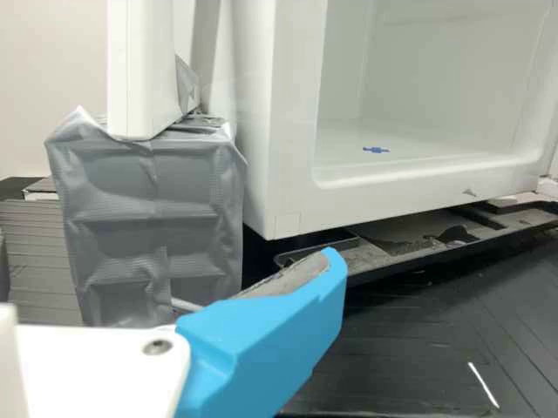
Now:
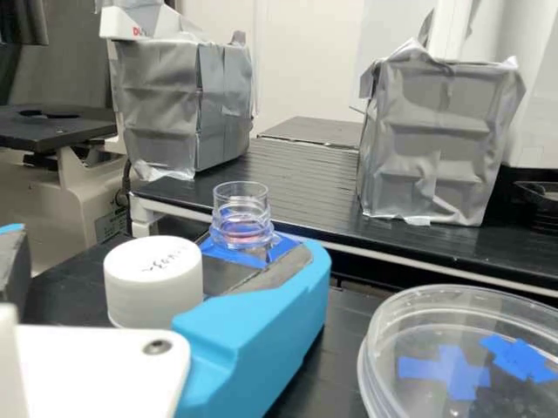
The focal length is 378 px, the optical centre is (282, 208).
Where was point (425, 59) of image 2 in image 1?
[102, 136]
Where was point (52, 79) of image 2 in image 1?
out of view
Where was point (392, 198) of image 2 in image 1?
[120, 309]
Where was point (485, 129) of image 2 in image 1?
[212, 214]
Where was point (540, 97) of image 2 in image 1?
[281, 161]
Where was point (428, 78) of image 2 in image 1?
[118, 160]
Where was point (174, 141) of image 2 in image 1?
out of view
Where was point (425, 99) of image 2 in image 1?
[122, 186]
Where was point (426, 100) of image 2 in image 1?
[125, 187]
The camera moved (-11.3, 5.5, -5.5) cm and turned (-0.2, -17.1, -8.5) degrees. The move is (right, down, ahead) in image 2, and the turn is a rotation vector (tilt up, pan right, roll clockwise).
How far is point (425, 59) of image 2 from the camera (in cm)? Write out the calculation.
In image 1: (102, 136)
Lens distortion: small
Corrected for the turn = (102, 136) rotated by (0.2, 17.1, 8.5) degrees = (237, 125)
Disparity in x = 237 − 425 = -188 px
Pixels from centre = 237 − 282 = -45 px
Depth = (focal length × move right − pixels from centre × move ahead) ÷ disparity = (378 × (-11.3) − (-45) × (-5.5)) ÷ (-188) = (-4271.4 − 247.5) ÷ (-188) = -4518.9 ÷ (-188) = 24.0 cm
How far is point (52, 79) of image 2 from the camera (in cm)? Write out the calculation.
In image 1: out of view, so can't triangulate
Estimated depth ≈ 97.4 cm
